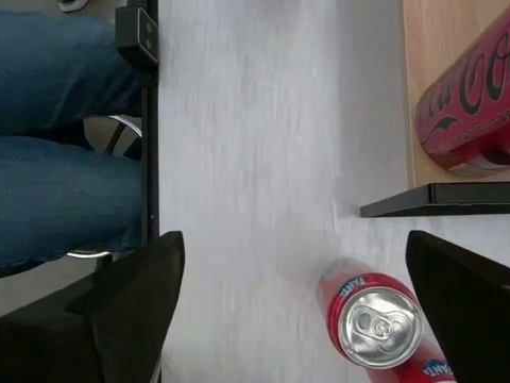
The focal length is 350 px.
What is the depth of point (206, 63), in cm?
38.2
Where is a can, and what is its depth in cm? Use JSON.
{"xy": [370, 309], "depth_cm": 22.8}
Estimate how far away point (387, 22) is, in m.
0.37
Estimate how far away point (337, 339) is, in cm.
23.1
